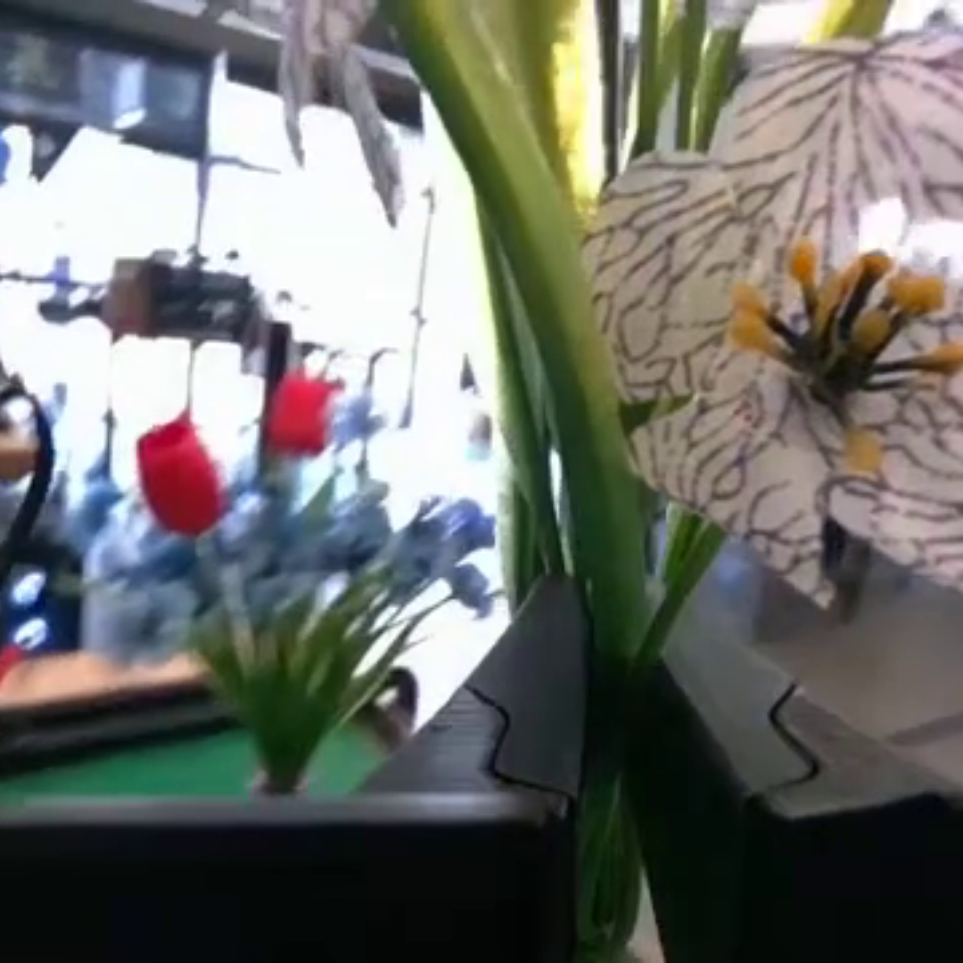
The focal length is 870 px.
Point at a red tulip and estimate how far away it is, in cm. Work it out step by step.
Location: (177, 469)
Edges: (153, 429), (205, 532)
Size in the image = sqrt((205 - 153)^2 + (532 - 429)^2) = 115 px
Actual size ≈ 5.0 cm
Depth = focal length * actual size / size in the image = 870 * 5.0 / 115 = 37.8 cm
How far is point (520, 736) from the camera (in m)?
0.066
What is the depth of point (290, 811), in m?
0.036
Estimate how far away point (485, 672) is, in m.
0.078
